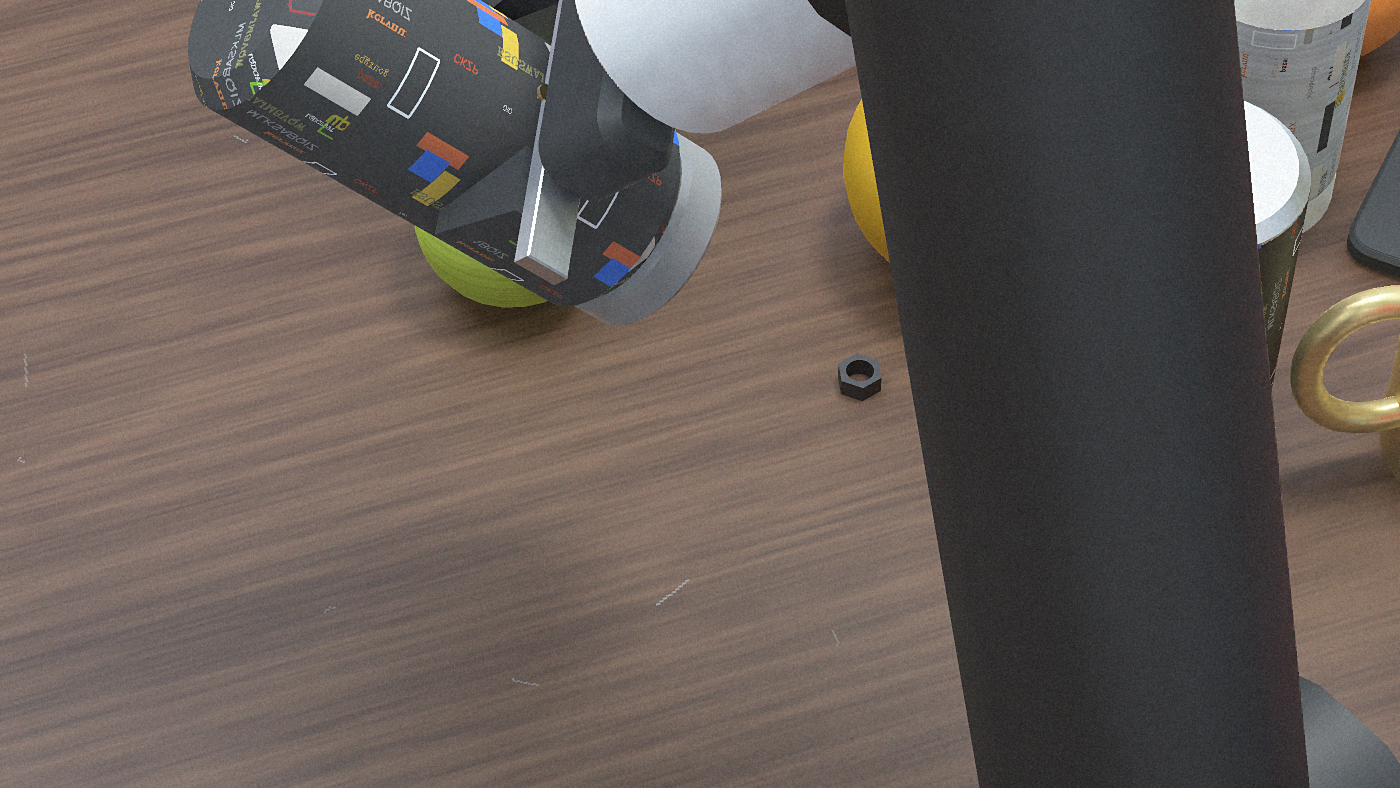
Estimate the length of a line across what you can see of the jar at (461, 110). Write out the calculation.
True span ≈ 6.0 cm
Opposite edges: (401, 217), (512, 21)
Apparent span = sqrt((512 - 401)^2 + (217 - 21)^2) = 225 px
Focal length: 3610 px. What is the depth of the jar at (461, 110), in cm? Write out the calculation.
Depth = focal length * true span / apparent span = 3610 * 6.0 / 225 = 96.3 cm
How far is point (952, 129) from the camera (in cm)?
69.7
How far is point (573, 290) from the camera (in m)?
0.985
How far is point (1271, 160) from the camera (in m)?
1.049
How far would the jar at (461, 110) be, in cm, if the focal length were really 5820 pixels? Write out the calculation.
Depth = focal length * true span / apparent span = 5820 * 6.0 / 225 = 155.2 cm
